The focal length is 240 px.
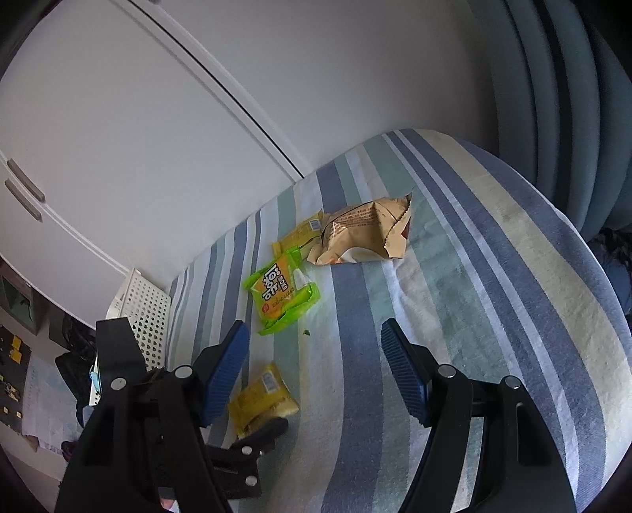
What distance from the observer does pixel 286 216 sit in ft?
1.119

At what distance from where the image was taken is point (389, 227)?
193 millimetres

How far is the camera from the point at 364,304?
0.661ft

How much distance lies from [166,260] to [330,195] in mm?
368

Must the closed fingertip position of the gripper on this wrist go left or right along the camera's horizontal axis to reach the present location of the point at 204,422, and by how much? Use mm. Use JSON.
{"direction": "left", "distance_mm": 36}

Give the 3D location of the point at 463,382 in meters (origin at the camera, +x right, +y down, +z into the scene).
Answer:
(0.050, 0.041, 0.063)

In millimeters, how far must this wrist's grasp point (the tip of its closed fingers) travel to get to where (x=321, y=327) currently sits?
87

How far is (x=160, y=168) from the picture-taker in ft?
1.027

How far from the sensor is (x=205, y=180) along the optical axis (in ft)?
1.145

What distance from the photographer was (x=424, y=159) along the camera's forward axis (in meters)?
0.251

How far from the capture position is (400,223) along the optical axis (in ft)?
0.644

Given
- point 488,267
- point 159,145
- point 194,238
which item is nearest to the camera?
point 488,267

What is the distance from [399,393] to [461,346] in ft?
0.177

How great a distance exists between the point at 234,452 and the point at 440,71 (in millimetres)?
519

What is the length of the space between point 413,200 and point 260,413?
9.72 inches

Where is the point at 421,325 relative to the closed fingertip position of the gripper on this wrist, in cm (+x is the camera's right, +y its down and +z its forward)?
(7.7, 1.1, 3.4)

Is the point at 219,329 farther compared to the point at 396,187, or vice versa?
the point at 219,329

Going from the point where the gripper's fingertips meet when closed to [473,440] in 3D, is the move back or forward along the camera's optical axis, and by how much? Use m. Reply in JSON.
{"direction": "back", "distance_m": 0.037}

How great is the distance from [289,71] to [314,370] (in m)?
0.353

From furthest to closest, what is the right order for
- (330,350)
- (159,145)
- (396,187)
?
(159,145) > (396,187) > (330,350)

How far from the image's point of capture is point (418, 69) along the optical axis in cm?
25.9

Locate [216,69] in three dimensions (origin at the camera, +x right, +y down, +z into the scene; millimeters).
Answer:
(-131, -254, 229)

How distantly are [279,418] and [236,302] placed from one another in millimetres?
174

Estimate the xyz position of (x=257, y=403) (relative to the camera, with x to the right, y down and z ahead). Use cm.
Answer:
(-4.9, 12.2, 17.9)

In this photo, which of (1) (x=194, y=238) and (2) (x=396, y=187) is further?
(1) (x=194, y=238)

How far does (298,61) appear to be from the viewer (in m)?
0.244

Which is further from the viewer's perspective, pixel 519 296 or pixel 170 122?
pixel 170 122
